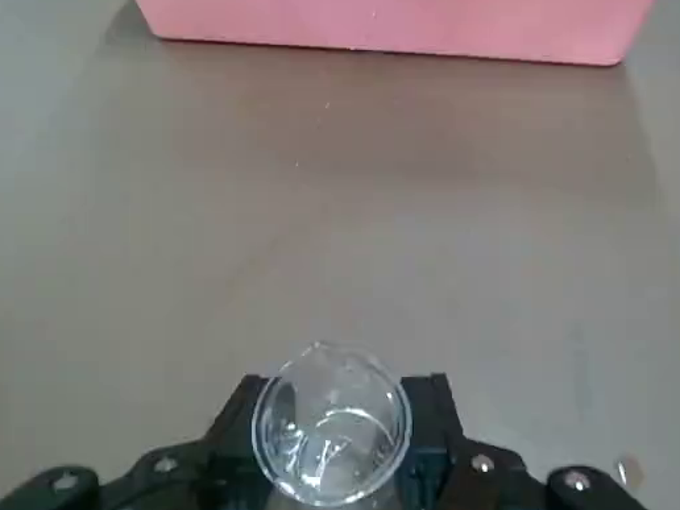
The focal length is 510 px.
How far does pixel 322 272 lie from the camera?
0.748 feet

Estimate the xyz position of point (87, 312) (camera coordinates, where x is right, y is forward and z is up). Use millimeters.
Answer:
(-107, 225, -25)

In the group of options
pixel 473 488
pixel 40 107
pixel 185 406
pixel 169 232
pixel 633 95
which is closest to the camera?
pixel 473 488

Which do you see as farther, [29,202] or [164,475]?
[29,202]

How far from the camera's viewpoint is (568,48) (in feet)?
0.934

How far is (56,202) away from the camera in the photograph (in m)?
0.262

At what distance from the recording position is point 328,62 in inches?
12.29

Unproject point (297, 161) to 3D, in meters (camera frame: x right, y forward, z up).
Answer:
(-0.022, 0.267, 0.049)

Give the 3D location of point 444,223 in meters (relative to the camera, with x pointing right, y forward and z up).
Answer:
(0.050, 0.238, 0.015)

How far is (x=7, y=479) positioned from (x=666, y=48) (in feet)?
1.312

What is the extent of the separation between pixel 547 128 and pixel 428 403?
0.651 ft

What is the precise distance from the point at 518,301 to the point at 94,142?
23.6 centimetres

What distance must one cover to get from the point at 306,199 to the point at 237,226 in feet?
0.115

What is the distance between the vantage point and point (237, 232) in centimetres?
24.3

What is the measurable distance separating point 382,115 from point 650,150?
14.4cm

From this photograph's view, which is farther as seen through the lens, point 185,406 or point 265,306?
point 265,306

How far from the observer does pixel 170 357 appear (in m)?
0.211

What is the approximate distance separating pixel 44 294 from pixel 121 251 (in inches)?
1.42

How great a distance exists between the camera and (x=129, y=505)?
0.096 m

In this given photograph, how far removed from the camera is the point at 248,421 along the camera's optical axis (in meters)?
0.124

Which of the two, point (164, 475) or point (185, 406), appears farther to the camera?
point (185, 406)

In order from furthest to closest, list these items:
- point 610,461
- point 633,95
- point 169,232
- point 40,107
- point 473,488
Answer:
point 40,107 → point 633,95 → point 169,232 → point 610,461 → point 473,488

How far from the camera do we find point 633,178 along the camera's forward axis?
0.245 m
